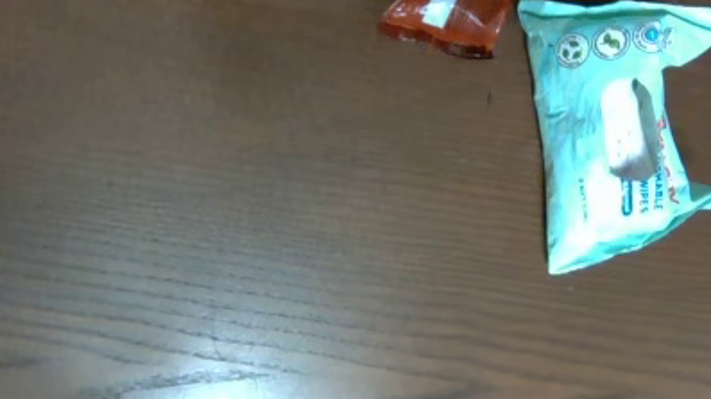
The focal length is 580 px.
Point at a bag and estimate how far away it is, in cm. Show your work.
Position in the image: (622, 197)
Edge pixels: (614, 255), (629, 3)
Size in pixels = sqrt((629 - 614)^2 + (255 - 3)^2) = 252 px
Real size ≈ 11.3 cm
Distance from the camera = focal length * real size / size in pixels = 580 * 11.3 / 252 = 26.0 cm
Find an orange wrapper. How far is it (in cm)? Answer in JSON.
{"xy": [446, 13], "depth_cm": 22.4}
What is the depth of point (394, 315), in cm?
28.9
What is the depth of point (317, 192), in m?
0.271
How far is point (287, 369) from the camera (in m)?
0.287
